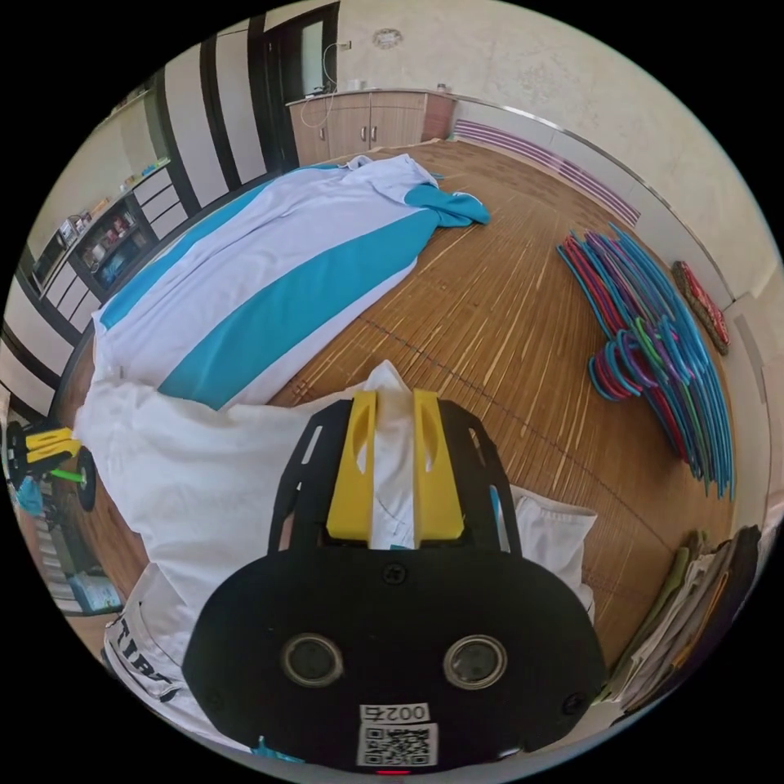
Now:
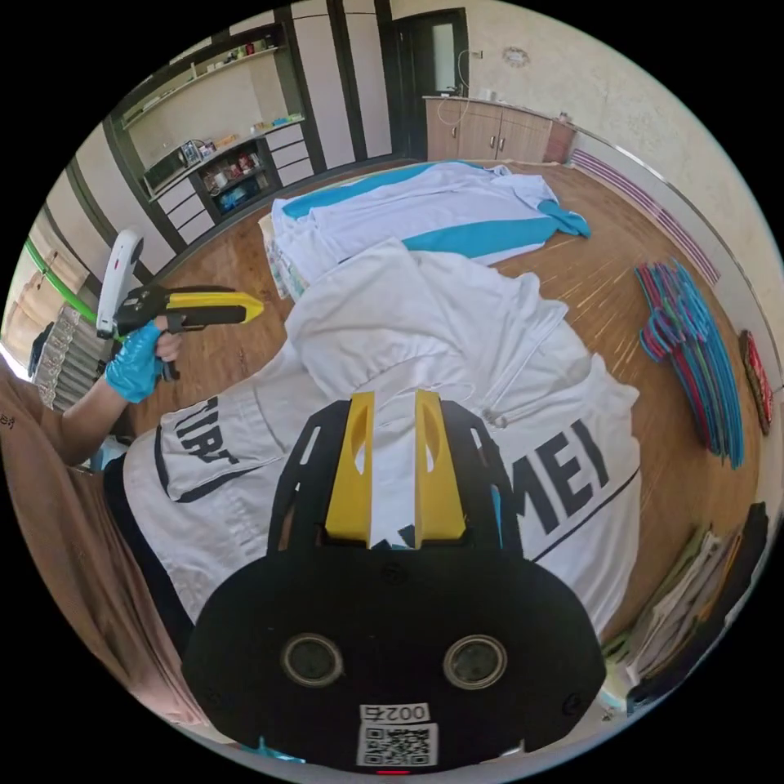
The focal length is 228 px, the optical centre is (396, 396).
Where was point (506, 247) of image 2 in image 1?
[345, 301]
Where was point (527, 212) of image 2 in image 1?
[393, 212]
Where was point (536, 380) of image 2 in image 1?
hidden
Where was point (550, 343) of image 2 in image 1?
hidden
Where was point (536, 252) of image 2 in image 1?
[402, 287]
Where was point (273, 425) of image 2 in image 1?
out of view
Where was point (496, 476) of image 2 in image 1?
on the gripper
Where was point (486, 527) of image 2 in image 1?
on the gripper
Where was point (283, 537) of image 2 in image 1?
on the gripper
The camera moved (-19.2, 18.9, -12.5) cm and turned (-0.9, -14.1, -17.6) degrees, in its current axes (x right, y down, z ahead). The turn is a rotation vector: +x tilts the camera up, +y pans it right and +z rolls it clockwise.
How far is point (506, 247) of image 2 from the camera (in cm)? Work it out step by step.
Match in image 1: (345, 301)
Lens distortion: too large to triangulate
Depth ≈ 38.9 cm
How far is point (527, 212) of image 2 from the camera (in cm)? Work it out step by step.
Match in image 1: (393, 212)
Lens distortion: too large to triangulate
Depth ≈ 46.1 cm
